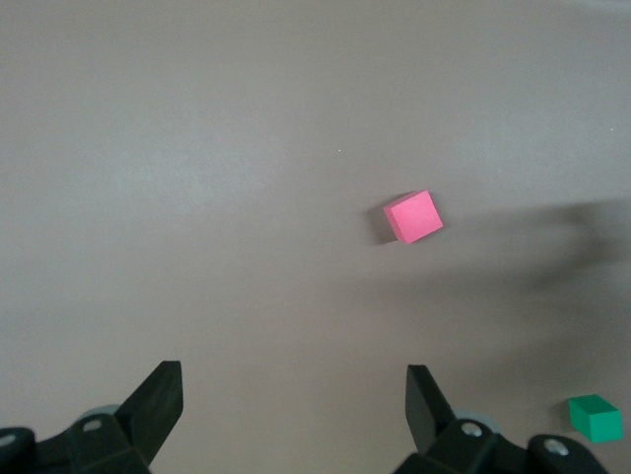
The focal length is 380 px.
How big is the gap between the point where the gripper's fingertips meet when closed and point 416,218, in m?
0.430

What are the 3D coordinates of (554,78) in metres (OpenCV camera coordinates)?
(0.369, -0.254, 0.592)

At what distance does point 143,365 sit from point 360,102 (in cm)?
55.9

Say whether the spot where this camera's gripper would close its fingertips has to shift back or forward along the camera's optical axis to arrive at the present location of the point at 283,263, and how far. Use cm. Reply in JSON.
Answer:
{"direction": "forward", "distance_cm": 45.6}

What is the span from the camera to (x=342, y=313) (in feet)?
2.072

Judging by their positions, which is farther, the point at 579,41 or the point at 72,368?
the point at 72,368

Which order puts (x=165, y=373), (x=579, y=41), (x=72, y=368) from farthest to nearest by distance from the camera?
(x=72, y=368)
(x=579, y=41)
(x=165, y=373)

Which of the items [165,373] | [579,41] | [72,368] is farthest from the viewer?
[72,368]

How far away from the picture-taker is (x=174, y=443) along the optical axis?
25.82 inches

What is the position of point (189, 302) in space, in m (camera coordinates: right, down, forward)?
(-0.212, 0.101, 0.627)

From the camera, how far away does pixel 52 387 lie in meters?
0.641

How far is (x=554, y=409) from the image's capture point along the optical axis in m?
0.654

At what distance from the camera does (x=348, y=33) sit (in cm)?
58.2

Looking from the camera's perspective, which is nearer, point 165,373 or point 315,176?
point 165,373

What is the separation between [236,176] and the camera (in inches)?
23.78

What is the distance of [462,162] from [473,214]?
0.281 feet

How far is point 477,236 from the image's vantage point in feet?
2.030

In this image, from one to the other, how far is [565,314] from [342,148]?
1.520 feet

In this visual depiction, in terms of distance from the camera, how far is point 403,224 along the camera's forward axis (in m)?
0.556

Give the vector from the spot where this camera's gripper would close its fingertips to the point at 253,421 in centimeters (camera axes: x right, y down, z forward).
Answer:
(-10.1, 24.6, 48.8)

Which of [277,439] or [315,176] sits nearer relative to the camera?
[315,176]

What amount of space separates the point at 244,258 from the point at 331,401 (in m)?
0.285

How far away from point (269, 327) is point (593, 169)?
1.912ft

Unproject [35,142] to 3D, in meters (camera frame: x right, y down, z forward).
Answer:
(-0.445, -0.154, 0.594)

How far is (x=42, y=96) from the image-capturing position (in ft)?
1.923

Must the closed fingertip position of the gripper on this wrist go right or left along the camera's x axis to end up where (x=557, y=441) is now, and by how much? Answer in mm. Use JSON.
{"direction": "right", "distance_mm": 76}

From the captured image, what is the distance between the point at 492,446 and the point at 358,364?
563mm
